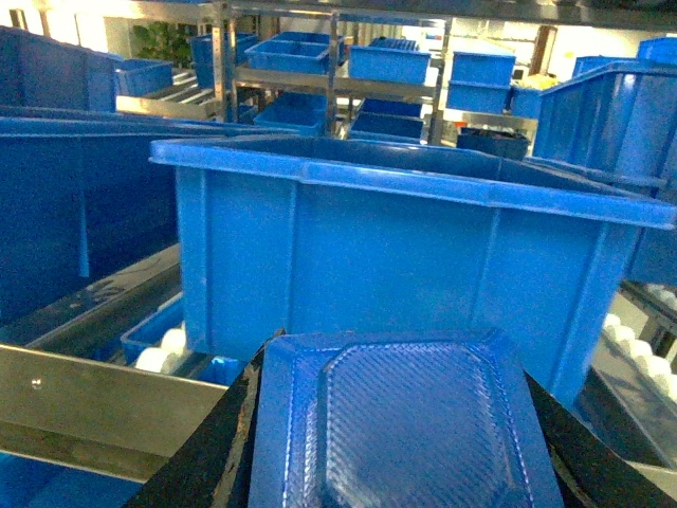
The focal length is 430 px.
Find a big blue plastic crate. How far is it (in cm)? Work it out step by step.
Location: (367, 243)
Edges: (180, 231), (615, 291)
Span in the image = √((615 − 180)² + (291 − 231)²) = 439 px
Real span ≈ 30.3 cm
Depth = focal length × real span ÷ span in the image = 430 × 30.3 ÷ 439 = 29.7 cm
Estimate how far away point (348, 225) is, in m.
0.287
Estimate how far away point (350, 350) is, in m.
0.071
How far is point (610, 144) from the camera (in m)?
0.658
